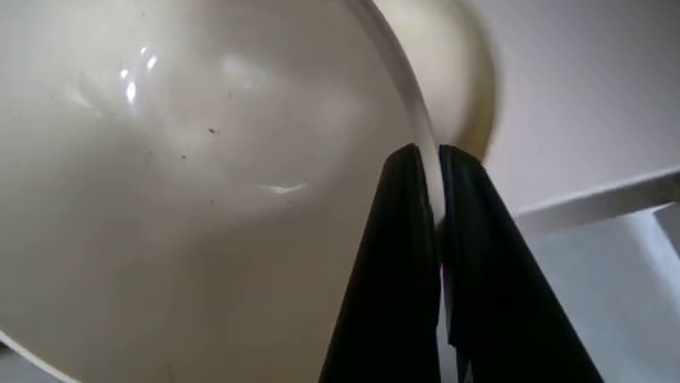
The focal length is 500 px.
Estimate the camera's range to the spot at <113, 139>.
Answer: 20.1 centimeters
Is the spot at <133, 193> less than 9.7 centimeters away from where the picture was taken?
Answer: No
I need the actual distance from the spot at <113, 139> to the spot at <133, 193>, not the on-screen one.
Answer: 2.2 centimeters
